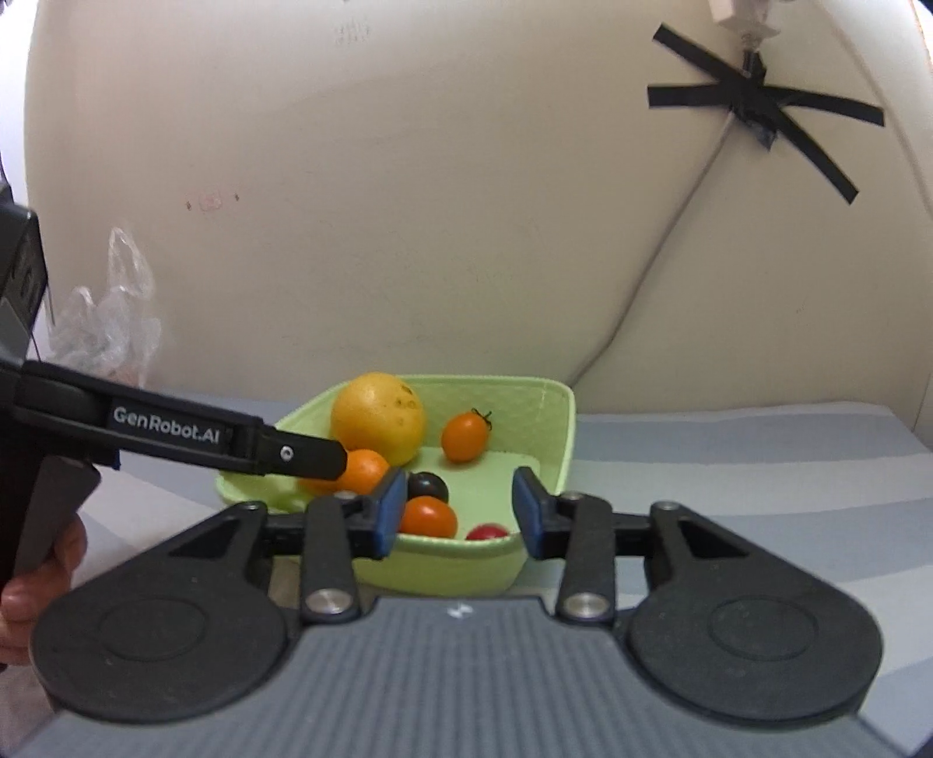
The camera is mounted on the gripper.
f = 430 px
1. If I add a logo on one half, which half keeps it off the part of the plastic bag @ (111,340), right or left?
Right
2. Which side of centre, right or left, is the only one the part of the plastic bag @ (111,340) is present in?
Left
